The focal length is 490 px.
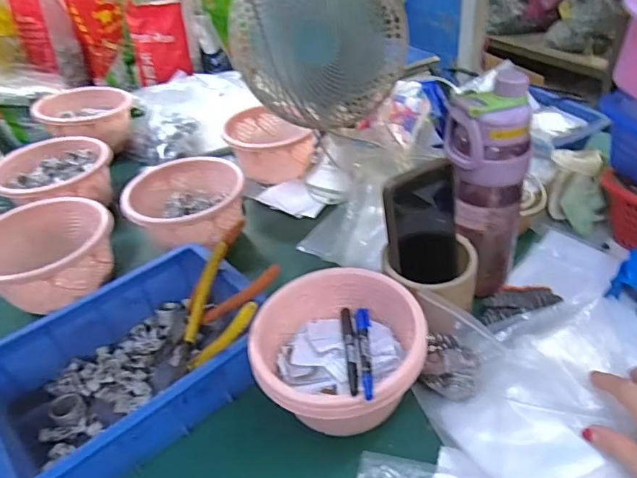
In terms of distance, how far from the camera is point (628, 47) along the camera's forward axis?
0.446 meters

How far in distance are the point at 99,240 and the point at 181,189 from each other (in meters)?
0.148

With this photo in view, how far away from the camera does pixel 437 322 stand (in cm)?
47.6

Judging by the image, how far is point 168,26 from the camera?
228.0 cm

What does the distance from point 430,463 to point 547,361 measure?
151 mm

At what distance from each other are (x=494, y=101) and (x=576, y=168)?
27.8 cm

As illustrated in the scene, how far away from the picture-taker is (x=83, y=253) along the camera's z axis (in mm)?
582

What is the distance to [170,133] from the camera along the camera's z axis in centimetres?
86.6

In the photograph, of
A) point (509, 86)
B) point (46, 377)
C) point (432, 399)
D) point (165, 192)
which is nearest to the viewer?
point (509, 86)

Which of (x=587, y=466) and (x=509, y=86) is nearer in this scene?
(x=587, y=466)

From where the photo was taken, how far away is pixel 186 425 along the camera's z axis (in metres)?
0.470

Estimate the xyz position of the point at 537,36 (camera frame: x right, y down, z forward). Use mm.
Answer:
(965, -890, 2026)

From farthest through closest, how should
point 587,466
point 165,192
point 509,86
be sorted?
point 165,192 > point 509,86 > point 587,466

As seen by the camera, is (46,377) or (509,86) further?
(46,377)

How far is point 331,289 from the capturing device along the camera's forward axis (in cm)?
49.3

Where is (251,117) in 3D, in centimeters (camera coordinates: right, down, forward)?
(-10.7, -20.3, 83.7)

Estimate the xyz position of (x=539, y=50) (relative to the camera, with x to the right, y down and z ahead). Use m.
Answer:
(0.989, -0.845, 2.061)

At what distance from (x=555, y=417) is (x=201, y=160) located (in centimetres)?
54.6

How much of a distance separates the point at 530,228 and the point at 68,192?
2.110 feet

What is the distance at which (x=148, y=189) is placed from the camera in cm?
70.7

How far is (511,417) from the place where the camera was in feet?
1.356

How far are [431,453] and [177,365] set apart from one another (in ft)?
0.868

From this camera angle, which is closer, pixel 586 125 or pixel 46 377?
pixel 46 377
